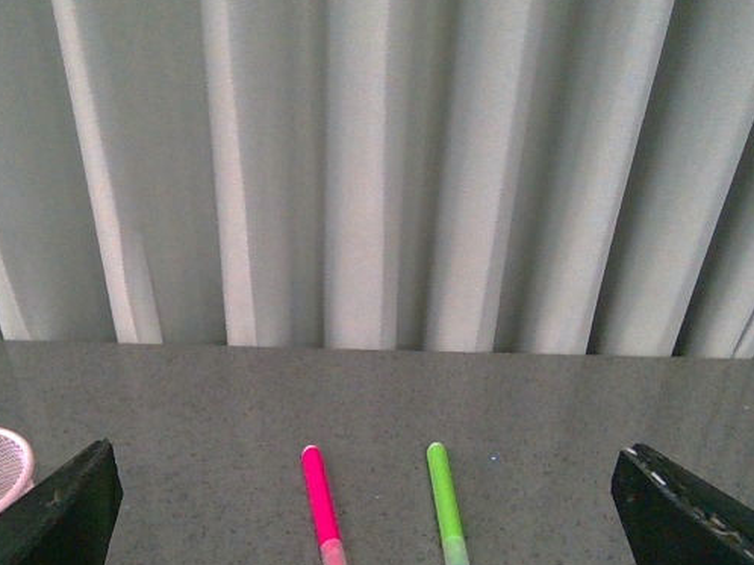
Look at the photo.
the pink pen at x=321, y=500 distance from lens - 0.441 m.
